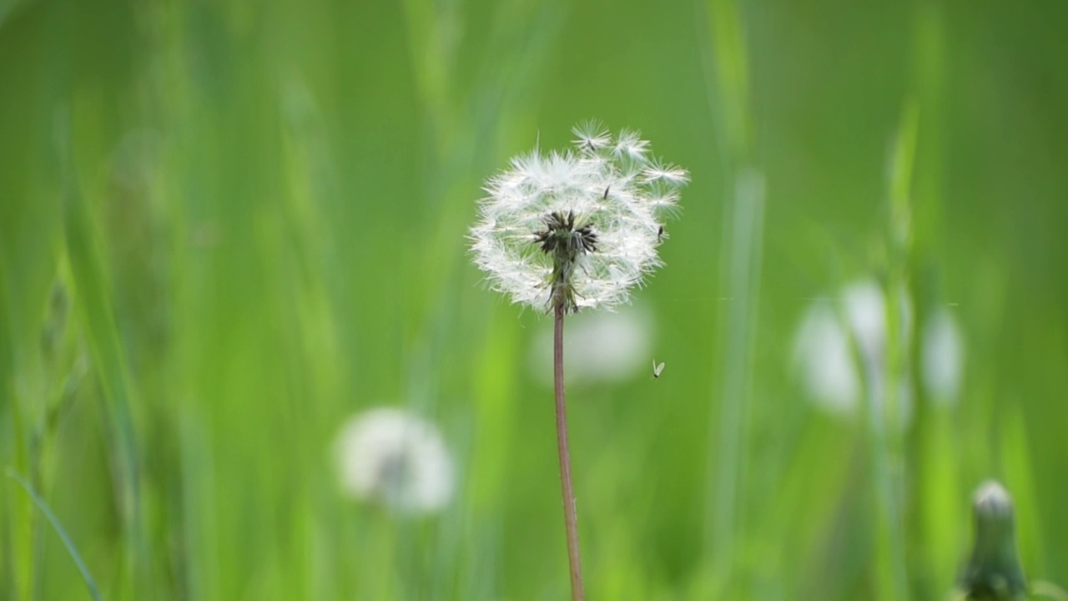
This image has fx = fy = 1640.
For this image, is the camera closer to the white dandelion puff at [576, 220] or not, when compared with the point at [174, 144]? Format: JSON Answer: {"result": true}
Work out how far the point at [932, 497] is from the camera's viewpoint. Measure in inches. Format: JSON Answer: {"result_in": 18.2}
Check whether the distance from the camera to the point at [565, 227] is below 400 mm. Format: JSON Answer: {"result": true}
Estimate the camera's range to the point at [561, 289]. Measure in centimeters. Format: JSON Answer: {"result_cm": 32.7}
